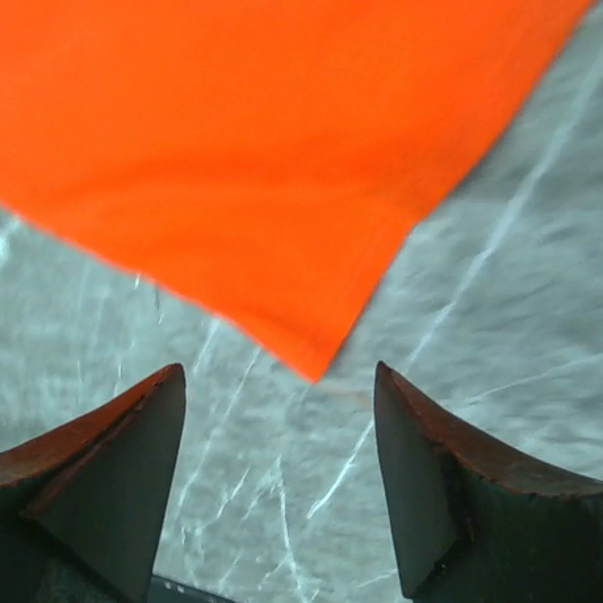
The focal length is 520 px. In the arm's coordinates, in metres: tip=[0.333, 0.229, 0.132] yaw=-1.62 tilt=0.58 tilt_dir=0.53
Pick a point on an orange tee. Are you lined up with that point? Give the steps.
Orange tee: at (248, 154)
Going straight down, the gripper lands at: (368, 261)
Error right in the picture ≈ -0.059 m
Error up in the picture ≈ 0.048 m
Picture right, in the arm's axes = (cos(yaw), sin(yaw)) = (cos(-1.62), sin(-1.62)) = (-0.049, -0.999)
Picture up, in the arm's axes = (-sin(yaw), cos(yaw)) = (0.999, -0.049)
Move = error right × picture right + error up × picture up = -0.059 × (-0.049, -0.999) + 0.048 × (0.999, -0.049) = (0.051, 0.057) m
Goal = tip + move = (0.333, 0.229) + (0.051, 0.057) = (0.384, 0.286) m
Distance to move = √(0.051² + 0.057²) = 0.076 m
Lined up (within 0.02 m)? 0.076 ≥ 0.02, so no
